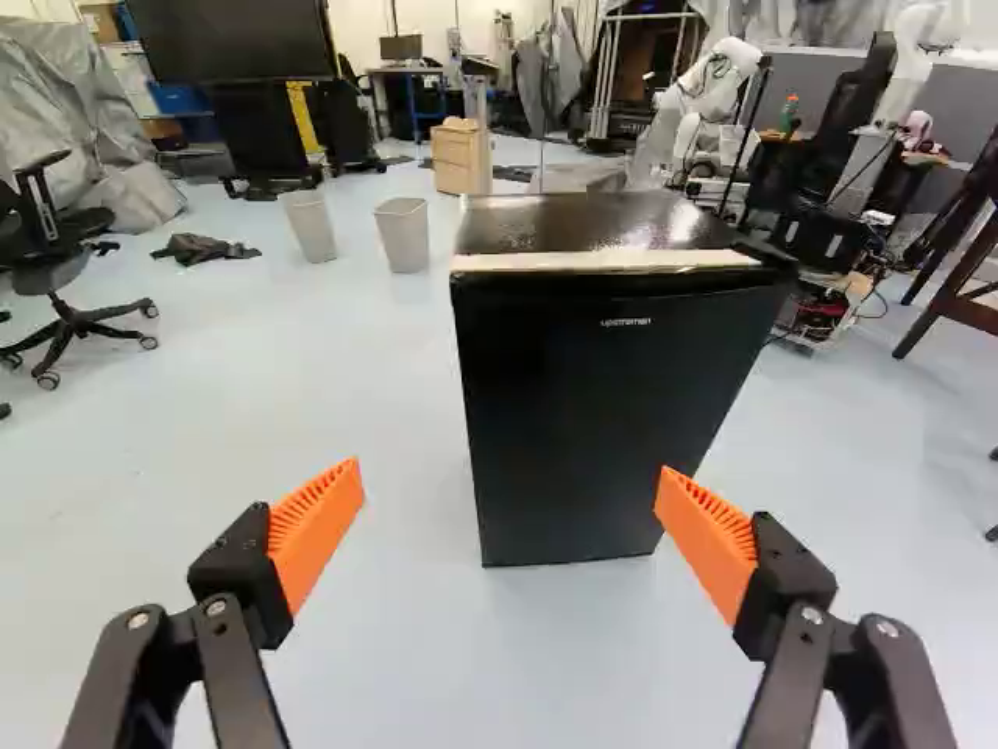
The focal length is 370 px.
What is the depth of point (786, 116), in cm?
241.8
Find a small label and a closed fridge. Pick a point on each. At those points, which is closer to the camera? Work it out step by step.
Small label: at (626, 323), depth ≈ 51.4 cm
Closed fridge: at (602, 389), depth ≈ 59.1 cm
Comparison: 51.4 < 59.1
Answer: small label
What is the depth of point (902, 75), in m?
1.329
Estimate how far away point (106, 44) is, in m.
2.738
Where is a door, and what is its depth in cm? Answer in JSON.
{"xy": [576, 468], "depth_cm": 72.3}
